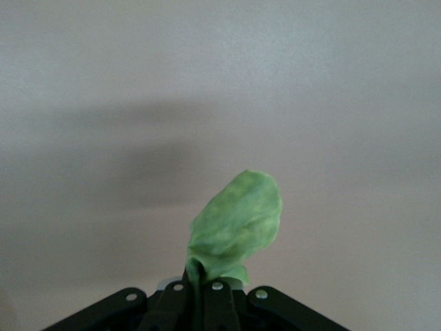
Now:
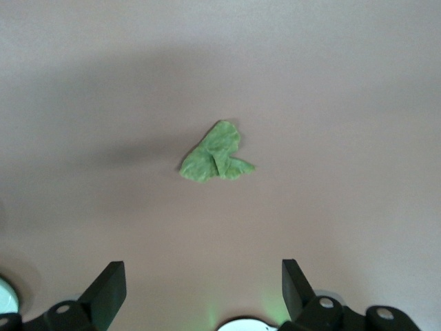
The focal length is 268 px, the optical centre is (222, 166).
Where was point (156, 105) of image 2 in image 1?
[180, 131]
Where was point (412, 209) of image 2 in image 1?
out of view
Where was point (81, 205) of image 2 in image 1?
[79, 235]
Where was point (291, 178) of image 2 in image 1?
[317, 224]
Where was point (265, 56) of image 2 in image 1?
[301, 91]
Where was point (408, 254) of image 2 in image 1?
out of view
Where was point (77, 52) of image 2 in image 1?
[105, 69]
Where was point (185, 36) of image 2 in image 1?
[221, 64]
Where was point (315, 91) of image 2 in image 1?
[351, 132]
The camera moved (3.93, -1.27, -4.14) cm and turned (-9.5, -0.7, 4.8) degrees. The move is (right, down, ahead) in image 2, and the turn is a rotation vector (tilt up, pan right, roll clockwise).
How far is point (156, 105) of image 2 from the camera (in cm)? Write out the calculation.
In image 1: (180, 131)
Lens distortion: small
With the camera's turn undone = (180, 131) rotated by (9.5, 0.7, -4.8) degrees = (177, 88)
Disparity in x = 177 - 156 = 21 px
Pixels from centre = 177 - 222 = -45 px
Depth = (focal length * move right - pixels from centre * move ahead) / disparity = (268 * 3.93 - (-45) * (-4.14)) / 21 = (1053.24 - 186.3) / 21 = 866.94 / 21 = 41.3 cm
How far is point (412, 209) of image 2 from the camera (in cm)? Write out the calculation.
In image 1: out of view, so can't triangulate
Estimated depth: about 52.0 cm
